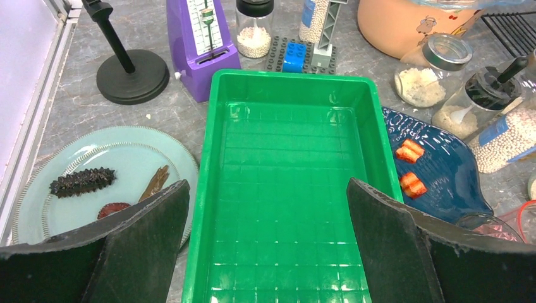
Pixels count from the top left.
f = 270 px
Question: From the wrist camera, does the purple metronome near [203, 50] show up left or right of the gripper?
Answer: Left

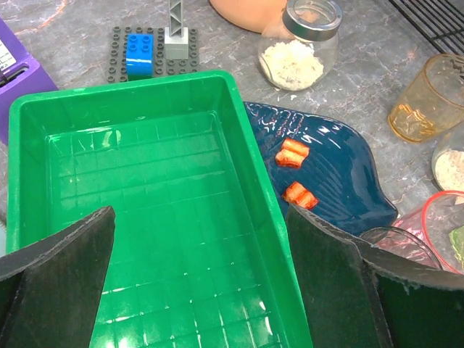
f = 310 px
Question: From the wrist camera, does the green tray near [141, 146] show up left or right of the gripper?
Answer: Left

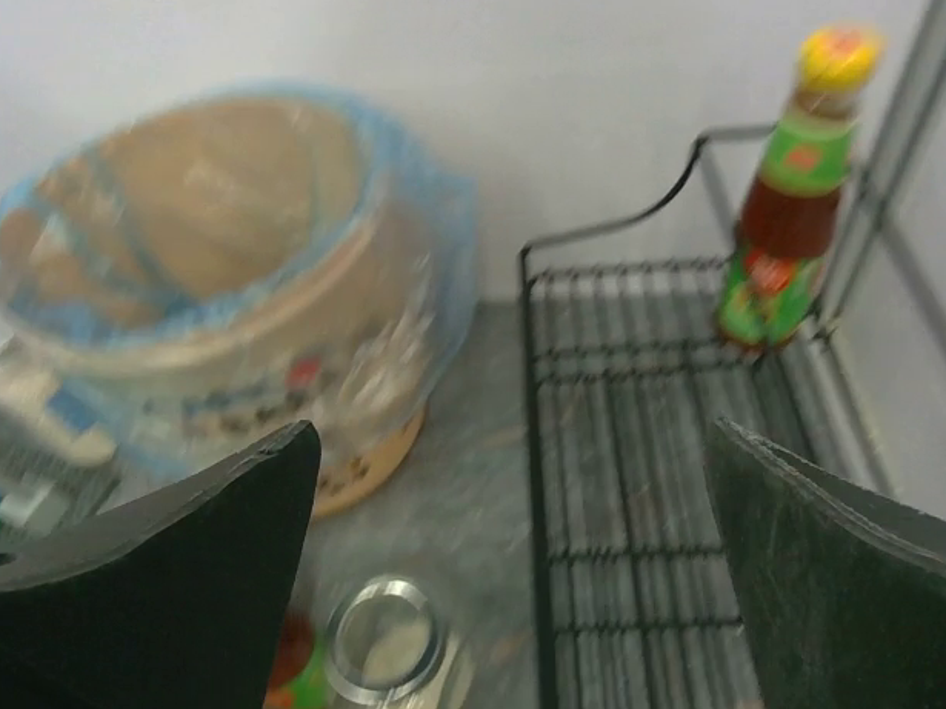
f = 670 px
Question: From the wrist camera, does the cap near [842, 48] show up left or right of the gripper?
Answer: Right

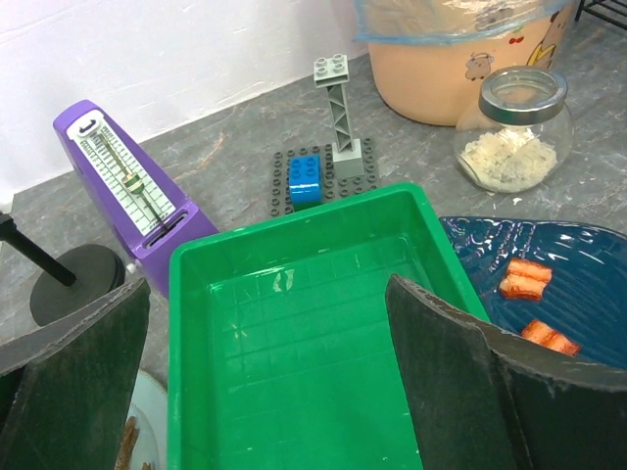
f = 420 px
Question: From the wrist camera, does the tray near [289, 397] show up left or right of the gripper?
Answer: Right

